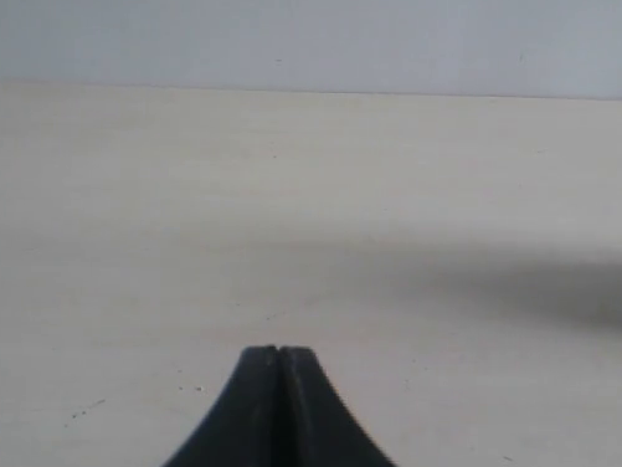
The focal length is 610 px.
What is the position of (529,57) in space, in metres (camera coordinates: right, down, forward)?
(0.227, -0.184, 0.656)

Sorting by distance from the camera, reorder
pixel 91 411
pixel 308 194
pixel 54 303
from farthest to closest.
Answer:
1. pixel 308 194
2. pixel 54 303
3. pixel 91 411

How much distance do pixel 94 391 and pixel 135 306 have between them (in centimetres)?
6.8

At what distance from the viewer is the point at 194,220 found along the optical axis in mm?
462

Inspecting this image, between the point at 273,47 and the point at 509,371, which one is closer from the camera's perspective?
the point at 509,371

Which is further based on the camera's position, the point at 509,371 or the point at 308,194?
the point at 308,194

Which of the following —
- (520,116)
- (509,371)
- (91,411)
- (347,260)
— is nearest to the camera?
(91,411)

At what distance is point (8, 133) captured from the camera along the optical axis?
22.18 inches

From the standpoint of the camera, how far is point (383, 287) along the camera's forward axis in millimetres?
409

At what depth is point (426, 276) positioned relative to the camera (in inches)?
16.58

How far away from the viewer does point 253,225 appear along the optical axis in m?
0.459

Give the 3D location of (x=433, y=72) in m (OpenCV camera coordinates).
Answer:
(0.131, -0.172, 0.664)

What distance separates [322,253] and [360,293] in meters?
0.047

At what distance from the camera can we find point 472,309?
0.397m

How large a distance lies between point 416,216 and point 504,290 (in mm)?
95

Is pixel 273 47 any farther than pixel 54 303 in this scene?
Yes

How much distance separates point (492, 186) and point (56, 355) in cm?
36.3

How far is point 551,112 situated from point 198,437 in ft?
2.105

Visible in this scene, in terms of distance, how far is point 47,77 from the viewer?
0.663 metres

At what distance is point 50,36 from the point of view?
63.6 cm

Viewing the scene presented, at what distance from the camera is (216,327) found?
372mm

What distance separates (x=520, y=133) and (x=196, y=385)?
419 mm

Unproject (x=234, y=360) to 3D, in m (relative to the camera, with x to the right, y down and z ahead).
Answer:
(-0.044, 0.073, 0.351)
